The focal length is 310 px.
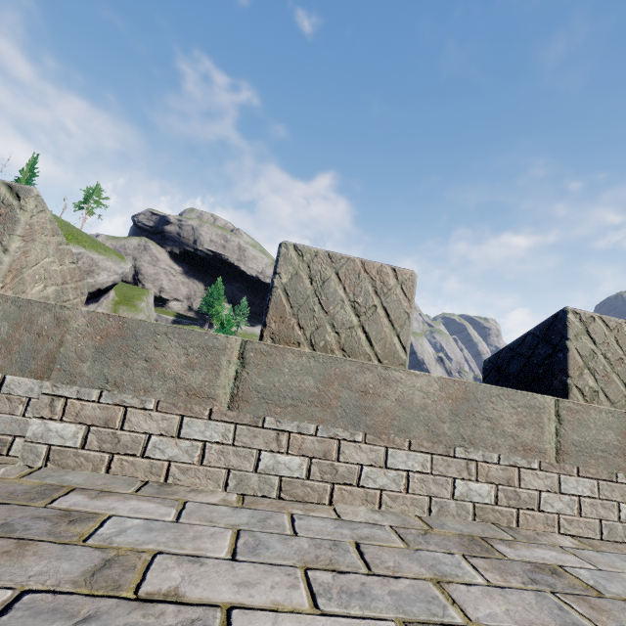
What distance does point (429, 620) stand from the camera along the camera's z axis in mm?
1252

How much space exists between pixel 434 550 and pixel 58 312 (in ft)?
9.42

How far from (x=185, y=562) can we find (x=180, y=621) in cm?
33

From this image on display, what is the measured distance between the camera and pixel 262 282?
7950cm

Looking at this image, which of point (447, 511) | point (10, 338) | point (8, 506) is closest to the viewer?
point (8, 506)

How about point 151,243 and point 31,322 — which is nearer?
point 31,322

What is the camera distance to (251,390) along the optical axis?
2295 mm

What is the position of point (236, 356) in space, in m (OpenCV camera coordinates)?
(-0.57, 0.32, 2.33)

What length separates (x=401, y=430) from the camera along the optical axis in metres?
2.42

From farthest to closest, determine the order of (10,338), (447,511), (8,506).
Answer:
(447,511) > (10,338) > (8,506)

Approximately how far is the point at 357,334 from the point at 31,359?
2.40 m

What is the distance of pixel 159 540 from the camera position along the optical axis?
4.68 ft

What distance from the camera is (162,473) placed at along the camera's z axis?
6.91 feet

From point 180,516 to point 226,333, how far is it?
164 feet

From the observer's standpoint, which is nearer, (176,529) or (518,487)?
(176,529)

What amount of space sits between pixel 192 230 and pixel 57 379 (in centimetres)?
7765

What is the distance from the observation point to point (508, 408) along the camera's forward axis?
8.54 feet

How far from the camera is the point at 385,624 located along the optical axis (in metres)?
1.16

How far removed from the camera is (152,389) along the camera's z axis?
2186mm

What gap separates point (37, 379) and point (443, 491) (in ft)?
9.86

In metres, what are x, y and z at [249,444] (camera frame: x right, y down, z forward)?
(-0.45, 0.94, 2.23)

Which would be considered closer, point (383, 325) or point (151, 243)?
point (383, 325)

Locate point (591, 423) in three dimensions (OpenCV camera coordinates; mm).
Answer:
(2407, 952, 2707)
